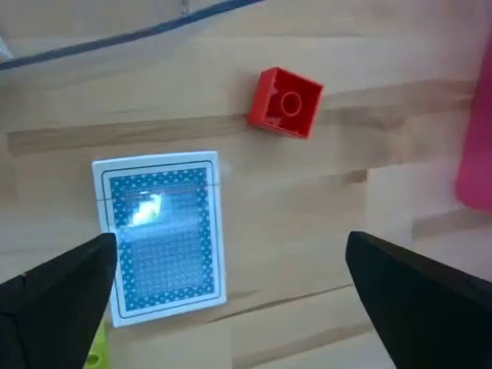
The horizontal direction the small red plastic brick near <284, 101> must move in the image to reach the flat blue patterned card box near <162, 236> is left.
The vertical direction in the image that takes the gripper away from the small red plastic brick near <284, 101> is down.
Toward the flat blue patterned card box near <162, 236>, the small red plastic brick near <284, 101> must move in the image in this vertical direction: down.
